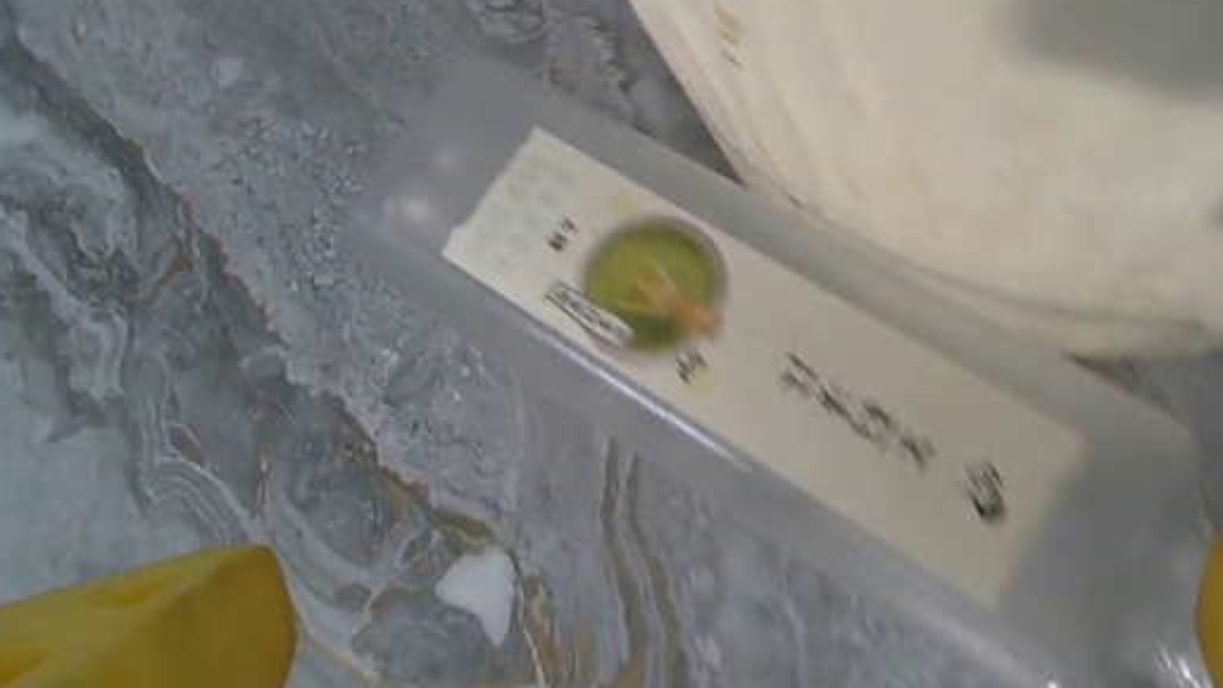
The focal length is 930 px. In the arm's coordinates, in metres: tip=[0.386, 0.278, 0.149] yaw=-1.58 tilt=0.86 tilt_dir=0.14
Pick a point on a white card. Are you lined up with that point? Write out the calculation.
White card: pixel (755, 374)
Where the gripper would land, going straight down: (841, 608)
Gap right in the image ~ -0.009 m
Gap up in the image ~ 0.039 m
Image right, in the arm's axes = (cos(yaw), sin(yaw)) = (cos(-1.58), sin(-1.58)) = (-0.009, -1.000)
Image up, in the arm's axes = (-sin(yaw), cos(yaw)) = (1.000, -0.009)
Move = gap right * image right + gap up * image up = -0.009 * (-0.009, -1.000) + 0.039 * (1.000, -0.009) = (0.039, 0.009) m
New position = tip + move = (0.386, 0.278) + (0.039, 0.009) = (0.425, 0.287) m
Length of the move = sqrt(0.039**2 + 0.009**2) = 0.040 m
Lined up (within 0.02 m)? 0.040 >= 0.02, so no
